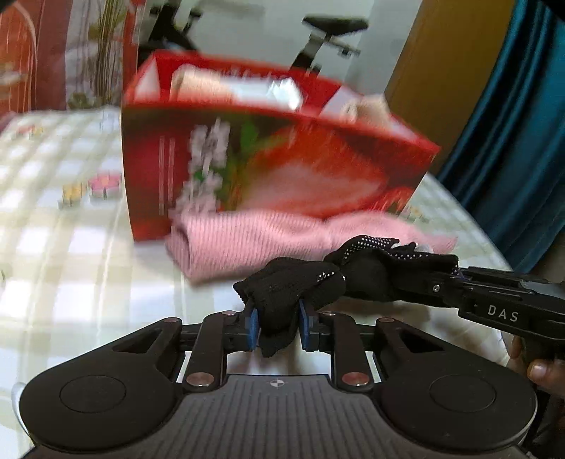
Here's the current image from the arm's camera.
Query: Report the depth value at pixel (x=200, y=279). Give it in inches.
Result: 7.9 inches
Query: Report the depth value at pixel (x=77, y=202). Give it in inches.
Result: 8.4 inches
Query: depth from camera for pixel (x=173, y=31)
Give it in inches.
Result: 28.3 inches
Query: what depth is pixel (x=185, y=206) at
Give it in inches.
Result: 7.6 inches
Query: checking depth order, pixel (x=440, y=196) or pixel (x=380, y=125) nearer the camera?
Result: Pixel (x=380, y=125)
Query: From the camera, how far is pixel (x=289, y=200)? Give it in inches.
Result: 9.0 inches
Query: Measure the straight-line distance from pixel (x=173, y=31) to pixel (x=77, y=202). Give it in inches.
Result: 37.2 inches
